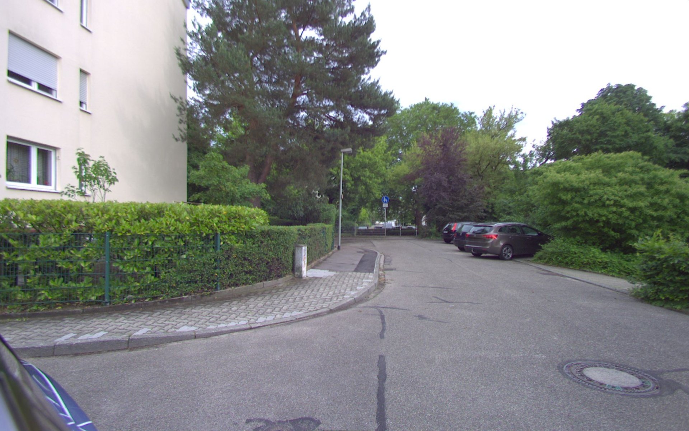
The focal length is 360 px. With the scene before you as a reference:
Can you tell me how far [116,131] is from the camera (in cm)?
1373

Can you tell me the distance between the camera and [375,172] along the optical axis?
2746cm

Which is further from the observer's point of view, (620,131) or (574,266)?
(620,131)

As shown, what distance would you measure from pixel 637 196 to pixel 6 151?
1985 cm

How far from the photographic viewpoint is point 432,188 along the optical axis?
89.4ft

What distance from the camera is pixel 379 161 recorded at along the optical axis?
27003 millimetres

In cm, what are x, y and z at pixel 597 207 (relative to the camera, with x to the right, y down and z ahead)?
(905, -24, 1253)

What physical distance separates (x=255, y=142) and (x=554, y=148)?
25.0 metres

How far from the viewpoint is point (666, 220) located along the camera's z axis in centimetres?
1231

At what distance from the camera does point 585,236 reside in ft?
43.8

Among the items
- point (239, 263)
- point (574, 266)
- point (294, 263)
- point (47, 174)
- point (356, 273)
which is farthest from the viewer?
point (574, 266)

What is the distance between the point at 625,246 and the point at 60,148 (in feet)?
65.4

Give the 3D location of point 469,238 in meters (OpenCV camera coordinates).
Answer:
(5.51, 0.99, 15.17)

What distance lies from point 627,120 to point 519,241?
22.3 m

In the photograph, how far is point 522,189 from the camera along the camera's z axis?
77.0 feet

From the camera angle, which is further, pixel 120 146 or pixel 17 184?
pixel 120 146

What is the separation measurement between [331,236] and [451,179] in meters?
16.7

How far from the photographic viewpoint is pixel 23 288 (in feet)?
21.1

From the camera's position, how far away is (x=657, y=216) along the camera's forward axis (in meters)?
12.2

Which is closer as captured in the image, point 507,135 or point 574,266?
point 574,266

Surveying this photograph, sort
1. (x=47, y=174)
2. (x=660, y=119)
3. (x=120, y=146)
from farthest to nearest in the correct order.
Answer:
(x=660, y=119) → (x=120, y=146) → (x=47, y=174)

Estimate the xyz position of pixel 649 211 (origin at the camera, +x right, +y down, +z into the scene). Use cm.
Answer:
(1039, -10, 1199)

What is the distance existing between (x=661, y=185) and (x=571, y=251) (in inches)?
140
